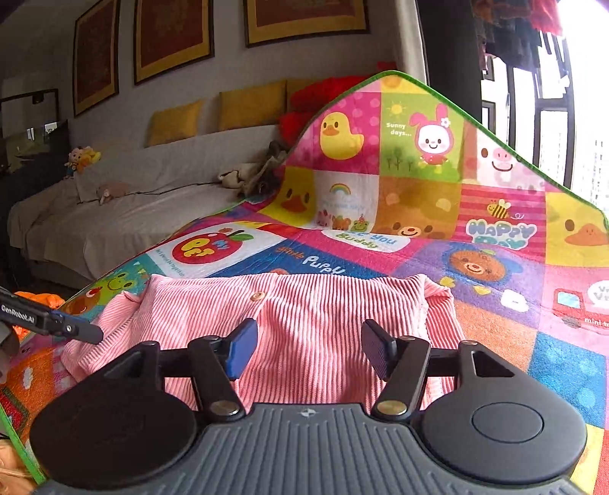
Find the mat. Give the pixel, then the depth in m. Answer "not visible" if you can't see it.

[495, 324], 0.241 m

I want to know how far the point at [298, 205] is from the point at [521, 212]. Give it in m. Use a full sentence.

Between the point at [298, 205] and the point at [521, 212], the distance is 0.596 m.

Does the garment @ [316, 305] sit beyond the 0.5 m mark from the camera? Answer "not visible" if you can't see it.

no

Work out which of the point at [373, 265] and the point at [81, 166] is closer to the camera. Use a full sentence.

Of the point at [81, 166] and the point at [373, 265], the one nearer the lens is the point at [373, 265].

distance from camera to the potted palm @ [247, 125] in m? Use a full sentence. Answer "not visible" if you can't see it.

not visible

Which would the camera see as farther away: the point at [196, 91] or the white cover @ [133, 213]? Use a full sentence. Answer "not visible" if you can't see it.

Measured from the camera, the farther of the point at [196, 91] and the white cover @ [133, 213] is the point at [196, 91].

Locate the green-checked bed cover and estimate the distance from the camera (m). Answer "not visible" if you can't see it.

not visible

